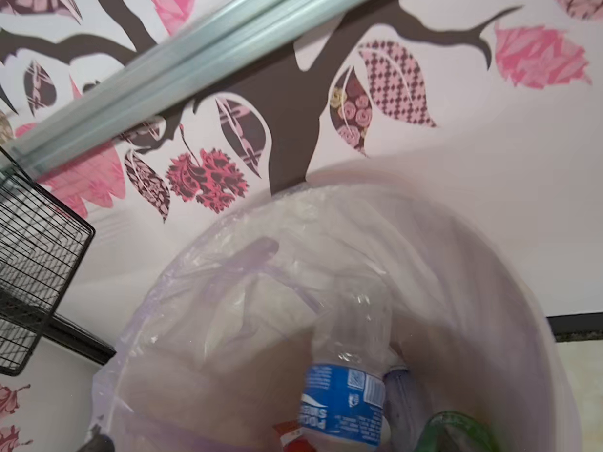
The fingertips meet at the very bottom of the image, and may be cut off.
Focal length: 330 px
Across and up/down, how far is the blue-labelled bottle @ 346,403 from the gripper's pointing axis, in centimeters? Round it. Right by 6 cm / down by 13 cm
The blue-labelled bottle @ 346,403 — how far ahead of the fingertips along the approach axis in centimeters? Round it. ~13 cm
